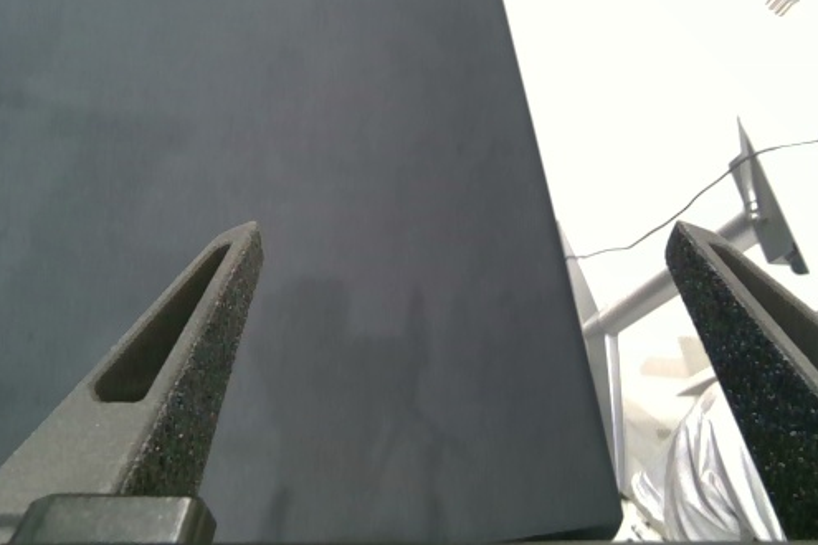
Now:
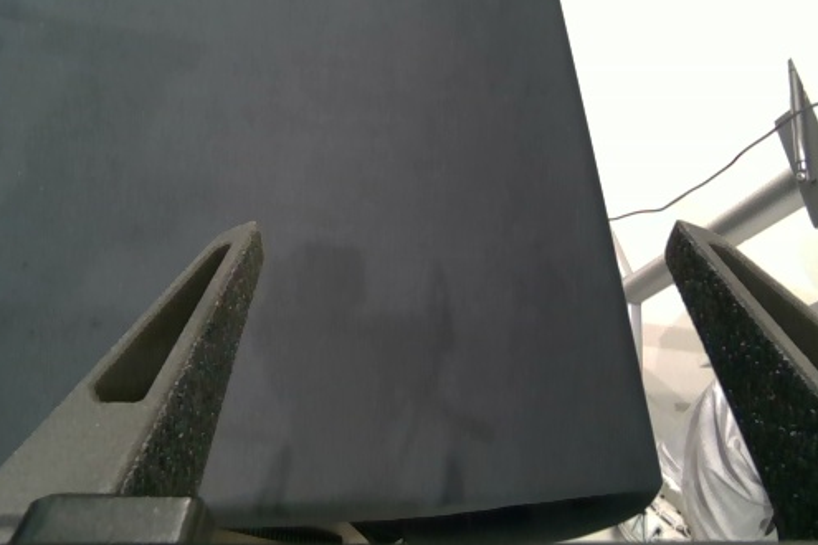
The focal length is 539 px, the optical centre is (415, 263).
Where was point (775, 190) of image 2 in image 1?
[733, 229]
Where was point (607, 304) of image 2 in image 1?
[569, 350]
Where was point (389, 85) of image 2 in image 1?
[364, 153]
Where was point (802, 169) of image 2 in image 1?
[753, 209]
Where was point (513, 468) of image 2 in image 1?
[485, 509]
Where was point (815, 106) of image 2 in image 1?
[759, 153]
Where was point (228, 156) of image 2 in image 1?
[217, 226]
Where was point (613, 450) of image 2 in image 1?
[578, 488]
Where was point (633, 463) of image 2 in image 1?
[597, 499]
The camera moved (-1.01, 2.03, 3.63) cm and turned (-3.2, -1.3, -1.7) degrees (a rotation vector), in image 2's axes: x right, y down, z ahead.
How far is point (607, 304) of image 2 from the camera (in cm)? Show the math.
In image 1: (569, 350)
Lens distortion: small
Without the rotation = (569, 350) rotated by (3.2, 1.3, 1.7) degrees = (579, 325)
Shift in x = 579 - 607 = -28 px
Pixels from centre = 579 - 415 = 164 px
Depth = (focal length * move right - pixels from centre * move ahead) / shift = (539 * (-1.01) - 164 * 3.63) / (-28) = (-544.39 - 595.32) / (-28) = -1139.71 / (-28) = 40.7 cm
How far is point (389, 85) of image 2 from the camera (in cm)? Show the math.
In image 1: (364, 153)
Lens distortion: small
Without the rotation = (364, 153) rotated by (3.2, 1.3, 1.7) degrees = (379, 120)
Shift in y = 120 - 85 = 35 px
Pixels from centre = 120 - 263 = -143 px
Depth = (focal length * move down - pixels from centre * move ahead) / shift = (539 * 2.03 - (-143) * 3.63) / 35 = (1094.17 - (-519.09)) / 35 = 1613.26 / 35 = 46.1 cm
